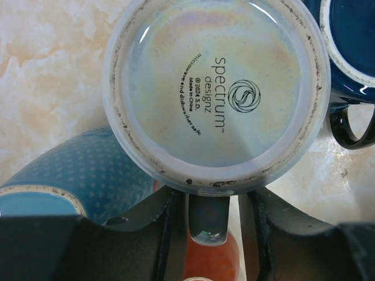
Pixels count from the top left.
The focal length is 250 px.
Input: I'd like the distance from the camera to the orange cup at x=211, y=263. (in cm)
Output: Approximately 18.3 cm
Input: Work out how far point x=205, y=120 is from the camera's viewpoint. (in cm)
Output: Approximately 9.7 cm
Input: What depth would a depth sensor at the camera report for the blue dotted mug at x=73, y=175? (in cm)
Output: Approximately 12.8 cm
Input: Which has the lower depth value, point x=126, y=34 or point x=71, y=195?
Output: Point x=126, y=34
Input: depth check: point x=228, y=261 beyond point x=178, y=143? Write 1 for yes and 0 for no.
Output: 1
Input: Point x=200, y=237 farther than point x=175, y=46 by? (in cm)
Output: Approximately 2.1 cm
